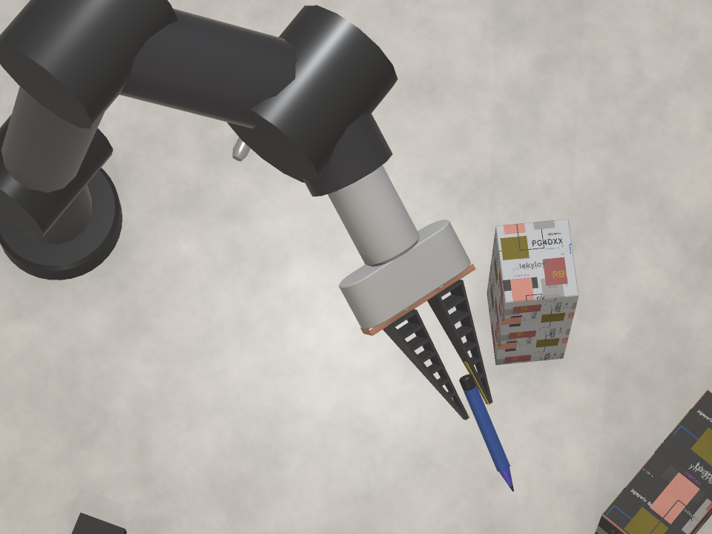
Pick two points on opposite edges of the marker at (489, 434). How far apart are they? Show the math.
Real size ≈ 10.5 cm
Opposite edges: (464, 375), (513, 491)
Size in the image = √((513 − 464)² + (491 − 375)²) = 126 px
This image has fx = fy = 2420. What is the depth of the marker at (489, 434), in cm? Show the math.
Distance from the camera = focal length × real size / size in the image = 2420 × 10.5 / 126 = 201.7 cm
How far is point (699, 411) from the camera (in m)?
2.186
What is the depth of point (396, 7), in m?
2.424
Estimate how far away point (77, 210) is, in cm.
225.9
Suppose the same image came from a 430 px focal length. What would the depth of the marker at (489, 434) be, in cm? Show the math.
Distance from the camera = focal length × real size / size in the image = 430 × 10.5 / 126 = 35.8 cm
